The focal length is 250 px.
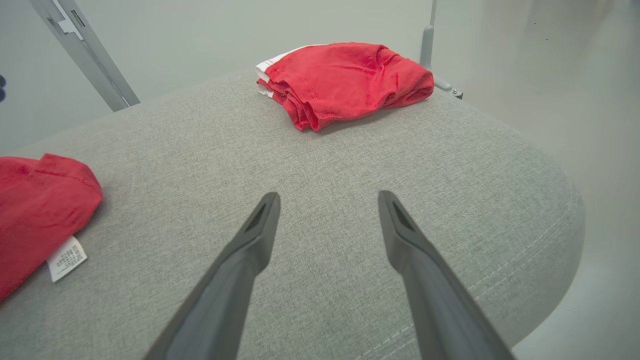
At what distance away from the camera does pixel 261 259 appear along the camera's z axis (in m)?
0.082

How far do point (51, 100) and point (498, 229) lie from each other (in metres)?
0.920

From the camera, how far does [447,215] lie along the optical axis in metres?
0.182

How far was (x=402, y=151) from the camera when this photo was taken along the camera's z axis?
0.737ft

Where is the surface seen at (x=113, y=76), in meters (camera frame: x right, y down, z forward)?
(-0.525, -0.264, 0.608)

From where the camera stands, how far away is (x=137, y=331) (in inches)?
5.81

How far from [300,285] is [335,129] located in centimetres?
15.6

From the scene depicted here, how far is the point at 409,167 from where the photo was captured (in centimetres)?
21.1

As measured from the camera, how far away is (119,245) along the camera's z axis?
18.5 cm

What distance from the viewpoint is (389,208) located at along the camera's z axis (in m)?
0.092

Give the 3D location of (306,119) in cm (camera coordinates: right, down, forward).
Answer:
(-1.2, -6.1, 25.1)

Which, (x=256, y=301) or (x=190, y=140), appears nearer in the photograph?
(x=256, y=301)

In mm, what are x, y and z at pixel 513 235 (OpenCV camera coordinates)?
(142, 41, 175)

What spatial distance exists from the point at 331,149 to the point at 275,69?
0.145 metres

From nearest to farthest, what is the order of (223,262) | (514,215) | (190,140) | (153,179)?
(223,262) → (514,215) → (153,179) → (190,140)

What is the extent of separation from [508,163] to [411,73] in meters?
0.128

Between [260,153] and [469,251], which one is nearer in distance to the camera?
[469,251]

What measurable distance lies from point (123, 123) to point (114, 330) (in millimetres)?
292

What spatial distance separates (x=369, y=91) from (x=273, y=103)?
0.119 metres

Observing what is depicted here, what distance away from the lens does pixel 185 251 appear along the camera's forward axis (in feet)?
0.585

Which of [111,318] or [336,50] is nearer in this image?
[111,318]

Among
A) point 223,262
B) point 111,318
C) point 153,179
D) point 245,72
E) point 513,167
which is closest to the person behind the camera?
point 223,262

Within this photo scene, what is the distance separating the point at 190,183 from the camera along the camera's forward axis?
222 millimetres
